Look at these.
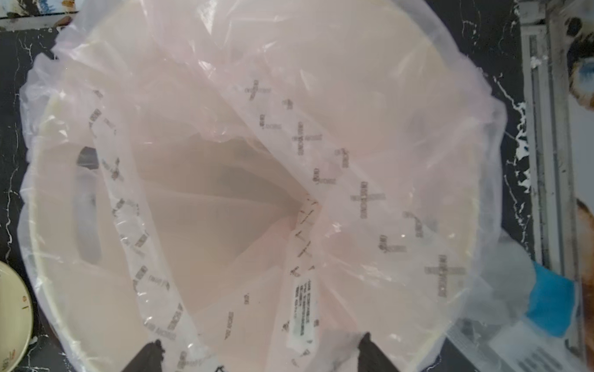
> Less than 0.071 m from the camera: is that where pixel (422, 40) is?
No
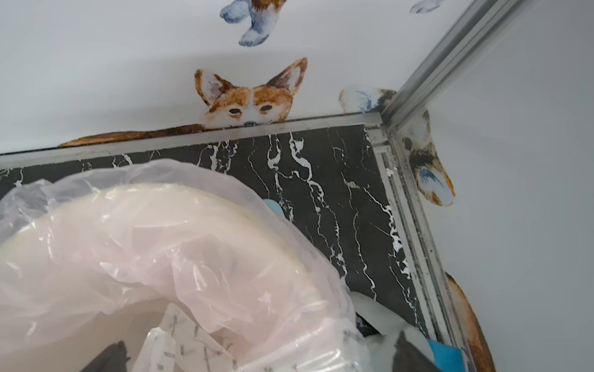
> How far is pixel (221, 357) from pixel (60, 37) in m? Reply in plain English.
Just about 0.314 m.
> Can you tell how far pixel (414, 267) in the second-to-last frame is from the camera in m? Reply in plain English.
That's 0.121 m.
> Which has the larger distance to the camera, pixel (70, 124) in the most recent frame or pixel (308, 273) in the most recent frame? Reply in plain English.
It would be pixel (70, 124) in the most recent frame.
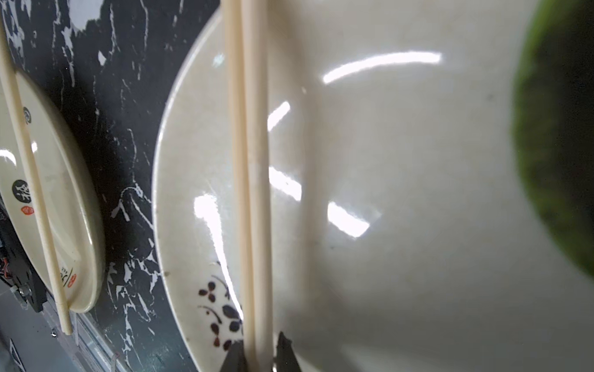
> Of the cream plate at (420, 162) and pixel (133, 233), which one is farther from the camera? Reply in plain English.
Probably pixel (133, 233).
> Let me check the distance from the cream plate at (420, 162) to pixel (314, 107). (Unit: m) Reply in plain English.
Estimated: 0.026 m.
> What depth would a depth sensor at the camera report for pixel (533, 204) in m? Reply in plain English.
Roughly 0.059 m.
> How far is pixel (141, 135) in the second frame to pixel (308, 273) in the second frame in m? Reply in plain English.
roughly 0.374 m
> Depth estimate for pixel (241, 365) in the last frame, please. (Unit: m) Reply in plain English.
Pixel (241, 365) in the last frame sits about 0.078 m away.
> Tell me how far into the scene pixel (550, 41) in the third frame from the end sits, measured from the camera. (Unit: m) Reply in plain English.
Around 0.410 m.
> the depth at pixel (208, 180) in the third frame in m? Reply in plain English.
Its depth is about 0.085 m.
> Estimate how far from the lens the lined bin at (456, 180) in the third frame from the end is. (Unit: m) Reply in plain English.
0.122 m, roughly.
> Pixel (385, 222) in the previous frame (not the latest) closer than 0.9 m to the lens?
Yes
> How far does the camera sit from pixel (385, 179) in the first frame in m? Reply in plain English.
It's roughly 0.131 m from the lens.
